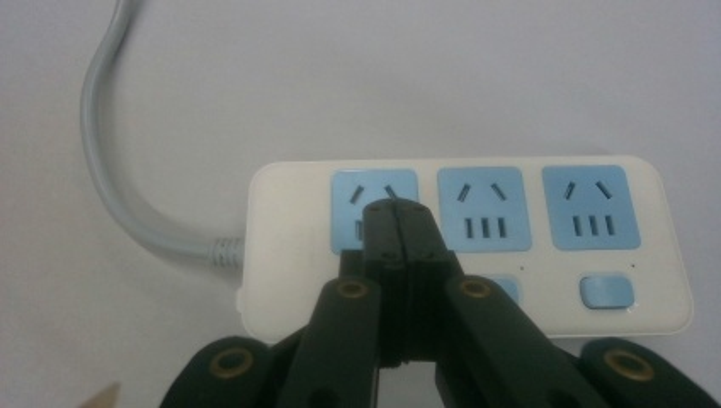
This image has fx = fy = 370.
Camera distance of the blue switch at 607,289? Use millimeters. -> 132 millimeters
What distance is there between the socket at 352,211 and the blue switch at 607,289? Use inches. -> 3.8 inches
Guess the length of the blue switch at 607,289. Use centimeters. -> 1.9 centimeters
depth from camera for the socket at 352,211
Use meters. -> 0.143 meters
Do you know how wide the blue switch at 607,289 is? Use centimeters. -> 1.2 centimeters
